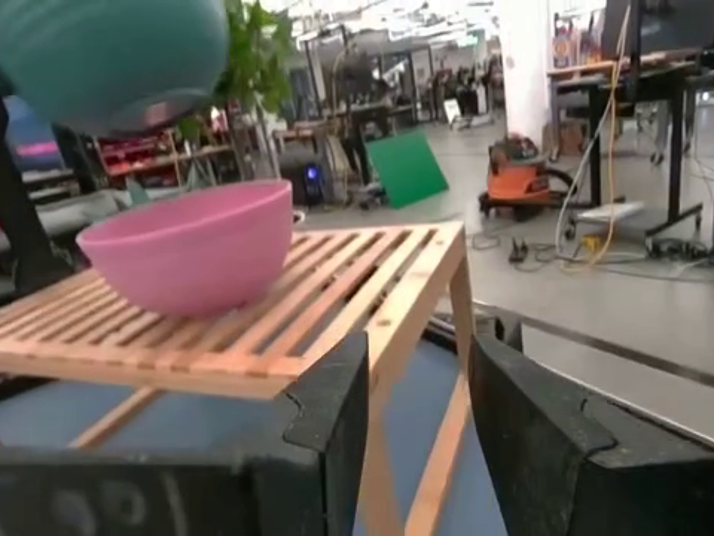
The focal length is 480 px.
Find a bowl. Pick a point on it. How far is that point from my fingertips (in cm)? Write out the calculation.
Where the fingertips would meet: pixel (421, 350), depth ~ 10.9 cm
Bowl: pixel (188, 252), depth ~ 30.4 cm
Forward = object depth - fingertip depth = 30.4 - 10.9 = 19.5 cm
Right of the fingertips ~ -12.9 cm
Down from the fingertips ~ -2.9 cm
Distance = sqrt(forward**2 + right**2 + down**2) = sqrt(19.5**2 + (-12.9)**2 + (-2.9)**2) = 23.6 cm
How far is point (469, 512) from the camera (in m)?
0.355
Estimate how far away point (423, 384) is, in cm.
52.1
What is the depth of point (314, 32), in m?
4.069
